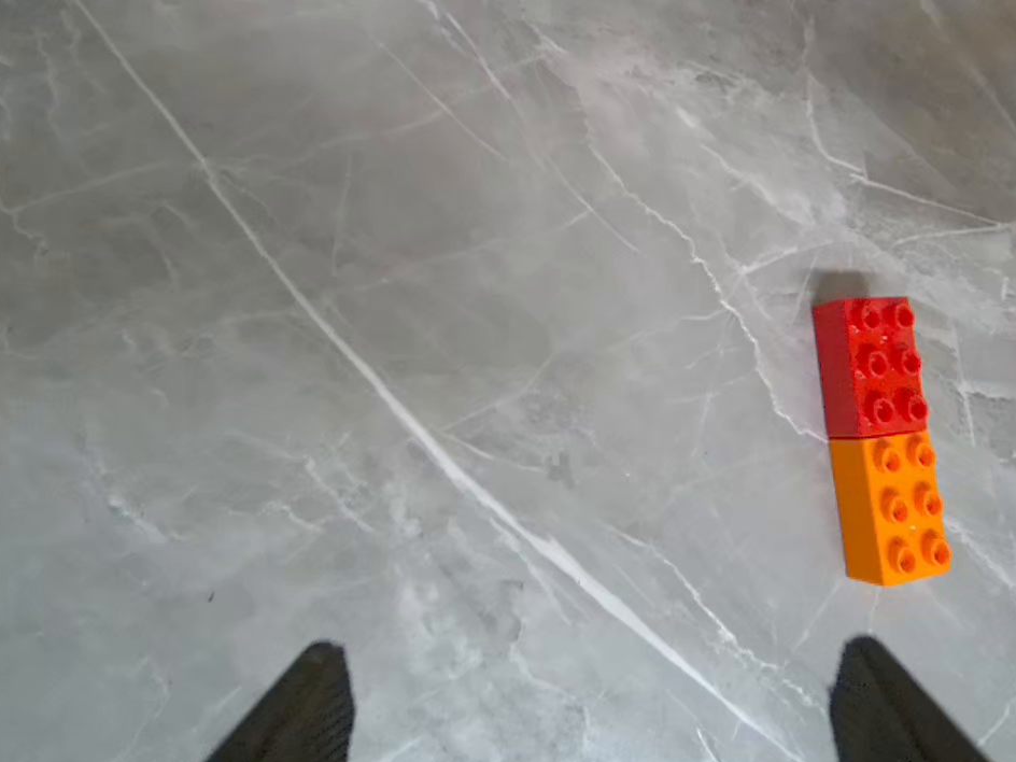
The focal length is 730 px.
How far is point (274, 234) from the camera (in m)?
0.217
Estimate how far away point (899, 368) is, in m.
0.270
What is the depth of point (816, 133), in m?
0.306
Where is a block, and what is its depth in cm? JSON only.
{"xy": [892, 506], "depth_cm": 25.7}
